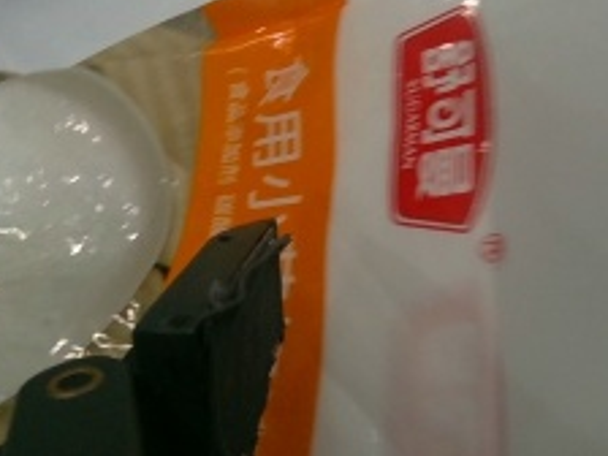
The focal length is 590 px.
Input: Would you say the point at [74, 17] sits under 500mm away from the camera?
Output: yes
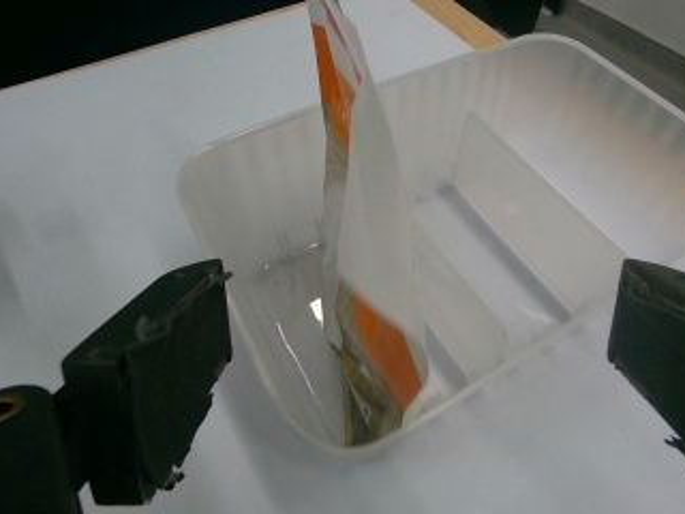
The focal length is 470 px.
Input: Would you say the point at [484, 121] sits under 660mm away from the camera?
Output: yes
